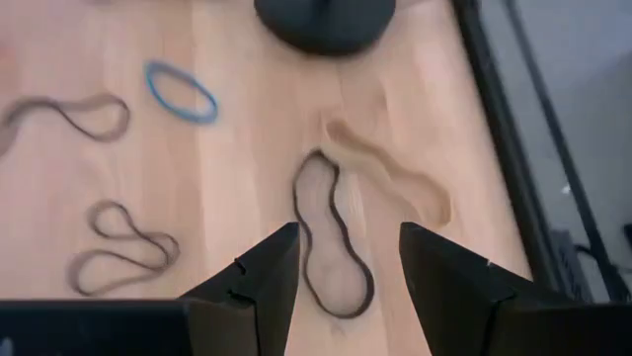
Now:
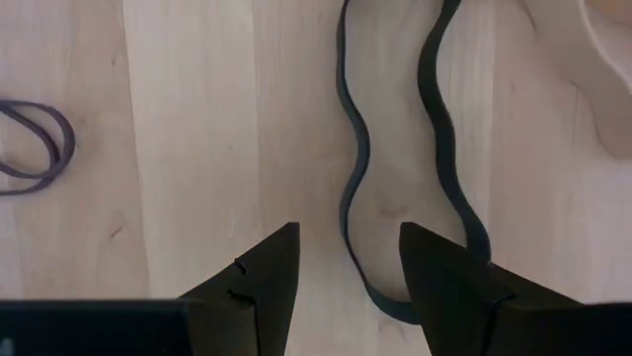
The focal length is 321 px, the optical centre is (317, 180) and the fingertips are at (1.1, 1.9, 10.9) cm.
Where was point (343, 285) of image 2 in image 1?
[305, 308]
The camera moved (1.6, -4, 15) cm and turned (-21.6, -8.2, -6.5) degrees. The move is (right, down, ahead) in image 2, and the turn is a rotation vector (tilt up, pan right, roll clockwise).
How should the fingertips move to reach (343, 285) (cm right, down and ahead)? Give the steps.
Match in image 1: (305, 308)
Lens distortion: small
With the camera's turn undone = (305, 308) rotated by (21.6, 8.2, 6.5) degrees = (344, 182)
Disparity in y = 182 − 285 = -103 px
Pixels from centre = 182 − 180 = 2 px
Depth = (focal length × move down − pixels from centre × move ahead) ÷ disparity = (321 × (-4) − 2 × 15) ÷ (-103) = (-1284 − 30) ÷ (-103) = -1314 ÷ (-103) = 12.8 cm
Right of the camera = (x − centre x) × depth ÷ focal length = (343 − 317) × 12.8 ÷ 321 = 1.0 cm
Down from the camera = (y − centre y) × depth ÷ focal length = (285 − 180) × 12.8 ÷ 321 = 4.2 cm
From the fingertips = (right, down, depth) − fingertips = (1.0, 4.2, 12.8) − (1.1, 1.9, 10.9) = (-0.1, 2.3, 1.9) cm
Between the fingers? no
